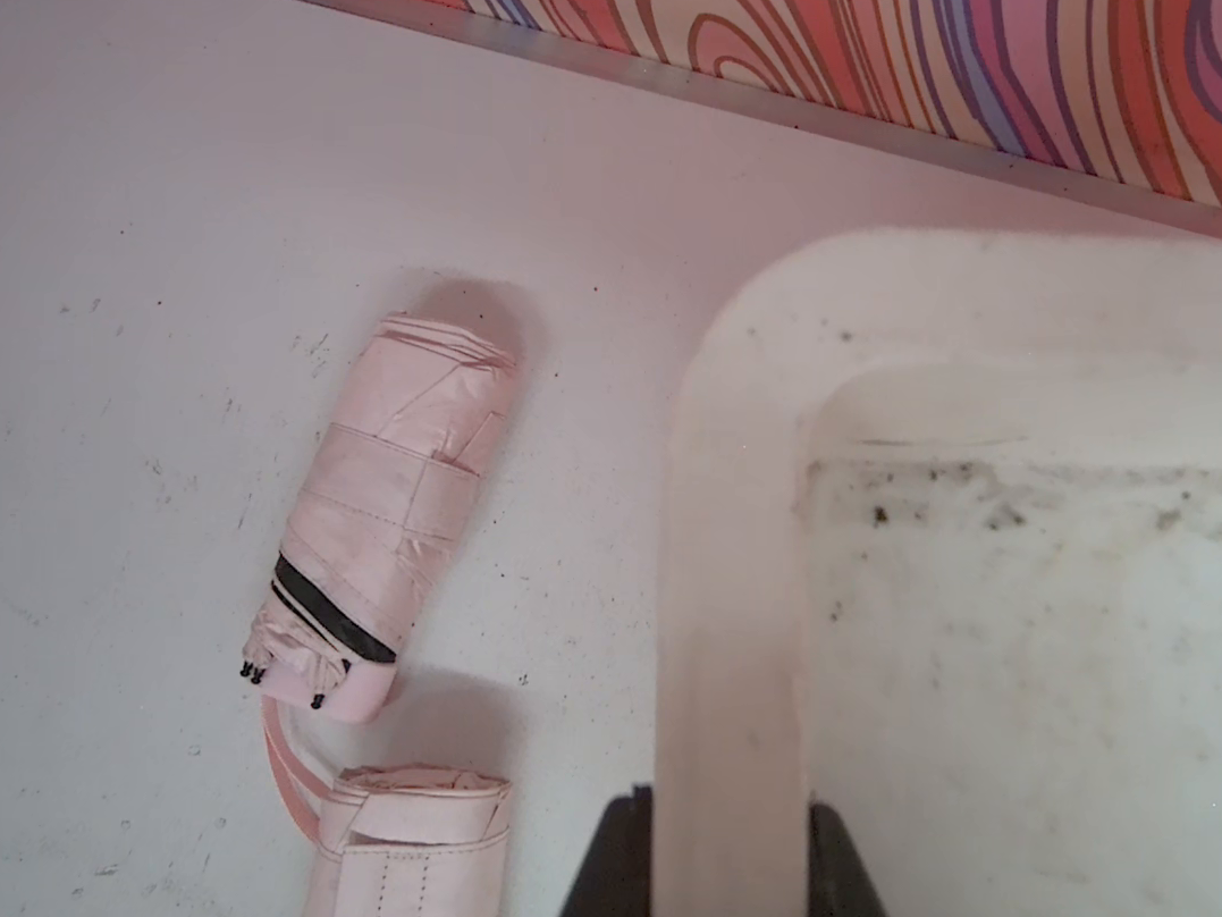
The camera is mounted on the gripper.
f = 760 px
Operator: In the real world, how wide is the fabric at (419, 420)? Tell me briefly.
Robot: Best guess: 2.6 inches.
Operator: For this image, determine the depth of the fabric at (419, 420). Answer in a sentence.
Robot: The depth is 12.3 inches.
